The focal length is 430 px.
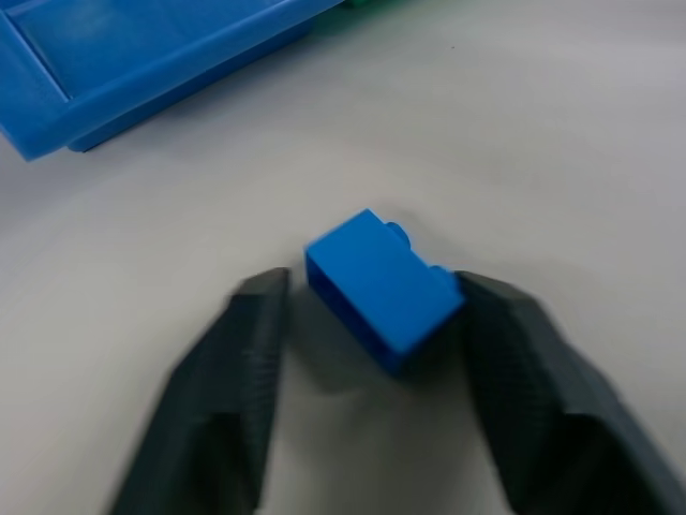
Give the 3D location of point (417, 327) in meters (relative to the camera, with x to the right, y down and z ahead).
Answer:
(0.015, 0.014, 0.088)

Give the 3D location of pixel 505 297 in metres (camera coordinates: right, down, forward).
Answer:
(0.033, 0.008, 0.085)

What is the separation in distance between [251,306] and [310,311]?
0.96 inches

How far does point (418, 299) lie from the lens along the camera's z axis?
91 mm

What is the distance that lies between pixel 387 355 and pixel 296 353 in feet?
0.078

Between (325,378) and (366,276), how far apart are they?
0.026 m

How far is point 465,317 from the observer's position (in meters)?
0.101

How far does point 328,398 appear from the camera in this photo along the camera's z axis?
0.096 m

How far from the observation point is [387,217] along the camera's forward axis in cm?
12.5

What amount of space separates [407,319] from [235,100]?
117 mm

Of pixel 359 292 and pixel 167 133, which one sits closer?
pixel 359 292

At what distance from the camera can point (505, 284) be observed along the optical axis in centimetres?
9.8

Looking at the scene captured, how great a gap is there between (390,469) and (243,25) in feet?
0.406

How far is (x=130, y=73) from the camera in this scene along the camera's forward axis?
0.112 m

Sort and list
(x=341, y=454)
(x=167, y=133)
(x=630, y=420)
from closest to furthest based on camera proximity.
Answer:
(x=630, y=420), (x=341, y=454), (x=167, y=133)

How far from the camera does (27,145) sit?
10.6cm

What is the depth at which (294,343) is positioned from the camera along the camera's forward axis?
10.4 cm

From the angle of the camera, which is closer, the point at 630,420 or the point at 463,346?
the point at 630,420

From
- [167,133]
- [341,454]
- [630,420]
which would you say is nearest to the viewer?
[630,420]

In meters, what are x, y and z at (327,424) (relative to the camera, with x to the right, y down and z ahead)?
(-0.003, 0.036, 0.092)

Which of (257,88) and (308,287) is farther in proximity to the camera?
(257,88)

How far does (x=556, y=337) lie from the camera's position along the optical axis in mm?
72
